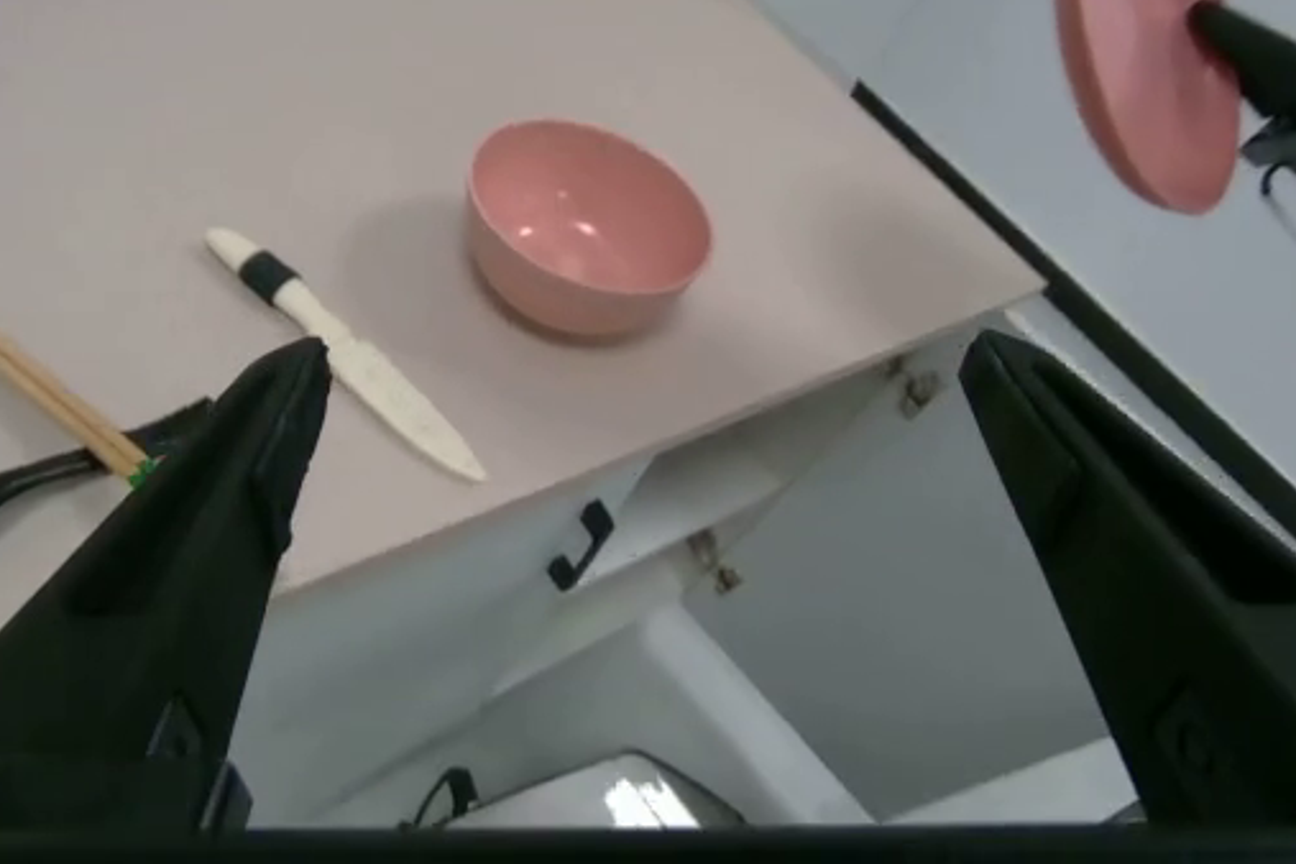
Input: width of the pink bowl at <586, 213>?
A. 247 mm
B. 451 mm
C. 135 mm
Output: C
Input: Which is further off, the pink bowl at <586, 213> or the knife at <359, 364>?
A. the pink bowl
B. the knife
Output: A
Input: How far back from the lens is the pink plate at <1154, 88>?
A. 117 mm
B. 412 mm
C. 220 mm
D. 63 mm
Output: B
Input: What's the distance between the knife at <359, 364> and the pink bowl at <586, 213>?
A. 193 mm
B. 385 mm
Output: A
